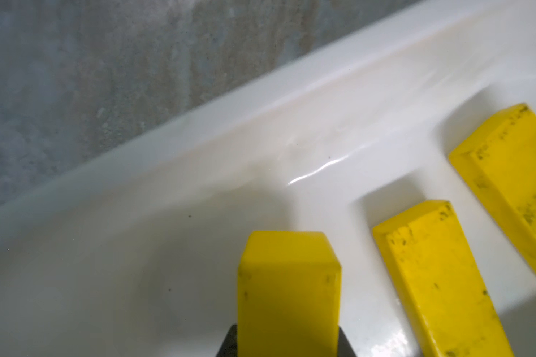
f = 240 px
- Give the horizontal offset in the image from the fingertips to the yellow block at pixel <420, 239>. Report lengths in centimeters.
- 5.3 centimeters right.
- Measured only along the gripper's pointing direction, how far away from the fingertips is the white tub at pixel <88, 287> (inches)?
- 0.7 inches.
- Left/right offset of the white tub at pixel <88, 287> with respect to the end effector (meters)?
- 0.086 meters left.
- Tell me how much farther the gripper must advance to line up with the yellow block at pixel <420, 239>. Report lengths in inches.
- 0.6 inches.
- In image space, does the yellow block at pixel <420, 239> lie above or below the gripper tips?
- Above.
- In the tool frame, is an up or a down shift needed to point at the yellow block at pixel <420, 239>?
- Up.
